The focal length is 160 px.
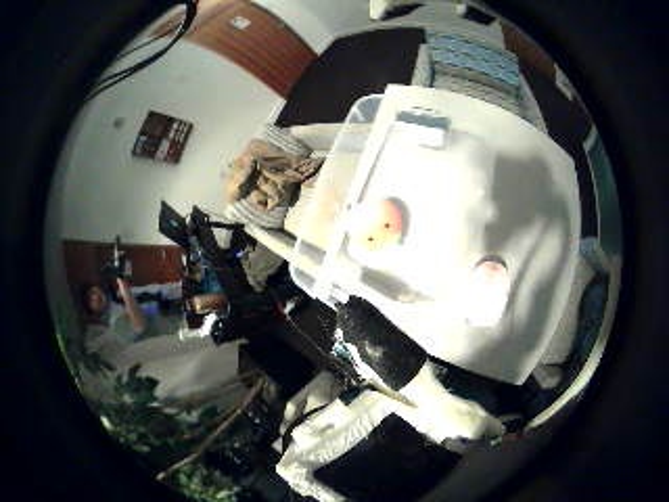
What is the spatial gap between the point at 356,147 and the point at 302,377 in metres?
1.736

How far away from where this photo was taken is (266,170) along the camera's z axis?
0.782 metres

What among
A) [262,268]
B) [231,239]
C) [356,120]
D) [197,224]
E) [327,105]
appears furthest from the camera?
[231,239]

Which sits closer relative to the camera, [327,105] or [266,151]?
[266,151]

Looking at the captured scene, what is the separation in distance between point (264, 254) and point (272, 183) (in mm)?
651

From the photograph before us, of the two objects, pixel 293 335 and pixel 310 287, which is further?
pixel 293 335

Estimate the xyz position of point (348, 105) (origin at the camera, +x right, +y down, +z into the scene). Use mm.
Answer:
(209, -1733, 1489)

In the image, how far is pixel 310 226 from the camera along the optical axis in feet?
1.058

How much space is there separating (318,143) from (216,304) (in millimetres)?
1069

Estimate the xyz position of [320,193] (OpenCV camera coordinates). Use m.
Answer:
(-0.021, -0.110, 0.310)

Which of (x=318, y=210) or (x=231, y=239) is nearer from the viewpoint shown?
(x=318, y=210)

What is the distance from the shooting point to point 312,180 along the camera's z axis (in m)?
0.959

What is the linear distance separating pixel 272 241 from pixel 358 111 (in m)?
0.771

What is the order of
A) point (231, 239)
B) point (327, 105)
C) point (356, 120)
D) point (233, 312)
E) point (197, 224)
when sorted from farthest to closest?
point (231, 239) → point (327, 105) → point (197, 224) → point (233, 312) → point (356, 120)

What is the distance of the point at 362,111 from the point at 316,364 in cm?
186.8

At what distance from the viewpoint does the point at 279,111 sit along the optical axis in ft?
6.841

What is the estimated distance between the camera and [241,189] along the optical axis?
740mm

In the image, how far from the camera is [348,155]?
1.064ft

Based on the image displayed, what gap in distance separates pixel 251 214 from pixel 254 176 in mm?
249

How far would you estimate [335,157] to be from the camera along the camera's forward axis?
0.298 meters

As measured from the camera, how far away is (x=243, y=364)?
1.192 metres

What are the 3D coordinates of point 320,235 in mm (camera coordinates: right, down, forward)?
(-23, -28, 360)

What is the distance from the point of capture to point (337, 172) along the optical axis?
0.323 meters
